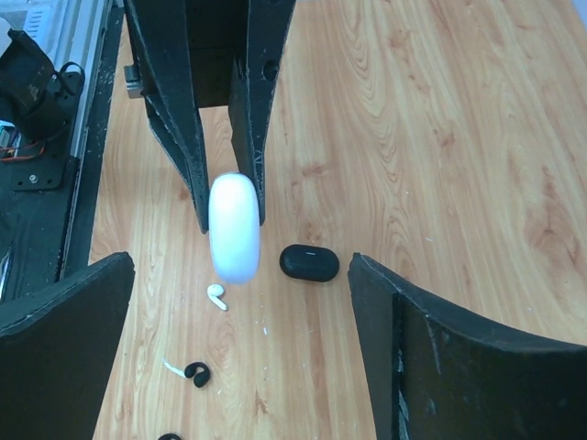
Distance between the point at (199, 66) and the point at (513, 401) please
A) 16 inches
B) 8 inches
B
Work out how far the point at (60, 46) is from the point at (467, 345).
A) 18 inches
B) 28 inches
B
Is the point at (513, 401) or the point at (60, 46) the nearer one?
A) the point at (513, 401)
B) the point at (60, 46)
A
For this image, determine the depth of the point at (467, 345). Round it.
3 inches
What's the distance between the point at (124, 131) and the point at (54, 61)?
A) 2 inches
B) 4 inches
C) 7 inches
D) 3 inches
C
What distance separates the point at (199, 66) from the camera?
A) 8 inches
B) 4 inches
A
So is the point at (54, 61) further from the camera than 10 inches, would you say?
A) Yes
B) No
A
